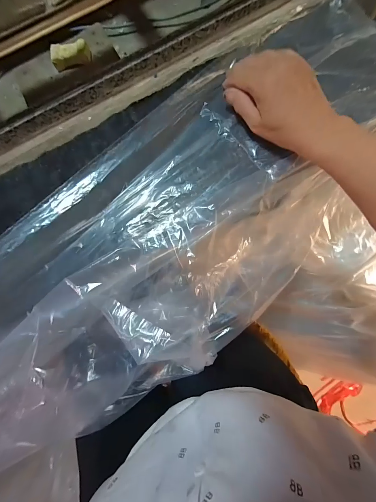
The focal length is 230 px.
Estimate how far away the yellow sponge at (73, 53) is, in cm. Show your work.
Edge pixels: (51, 59), (89, 48)
Physical span ≈ 5.6 cm
Apparent span = √((89 − 51)² + (59 − 48)²) = 40 px
Distance = focal length × physical span ÷ apparent span = 230 × 5.6 ÷ 40 = 32.2 cm
